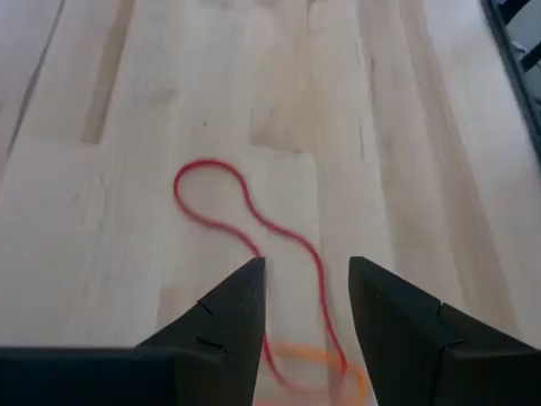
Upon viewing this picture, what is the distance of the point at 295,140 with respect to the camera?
0.796 feet

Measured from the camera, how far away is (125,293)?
18.1cm

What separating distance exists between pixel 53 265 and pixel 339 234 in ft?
0.506

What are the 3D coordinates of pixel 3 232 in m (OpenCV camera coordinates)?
(-0.132, 0.015, 0.182)

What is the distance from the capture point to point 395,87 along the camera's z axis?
0.285m

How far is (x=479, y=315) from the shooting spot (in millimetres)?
215

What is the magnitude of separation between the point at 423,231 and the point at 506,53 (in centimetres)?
22.4

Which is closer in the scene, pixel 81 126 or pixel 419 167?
pixel 81 126

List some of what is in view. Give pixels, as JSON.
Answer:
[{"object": "orange band", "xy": [310, 363]}]

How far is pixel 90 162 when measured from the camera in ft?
0.678

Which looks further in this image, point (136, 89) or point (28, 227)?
point (136, 89)

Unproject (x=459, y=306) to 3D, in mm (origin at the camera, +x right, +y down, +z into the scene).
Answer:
(113, 62, 215)

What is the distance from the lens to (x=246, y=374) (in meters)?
0.073

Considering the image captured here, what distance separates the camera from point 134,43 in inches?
9.85

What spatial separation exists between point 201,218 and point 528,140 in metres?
0.268

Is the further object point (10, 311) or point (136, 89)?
point (136, 89)

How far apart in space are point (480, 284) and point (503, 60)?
0.745 feet

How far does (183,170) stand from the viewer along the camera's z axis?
216 mm
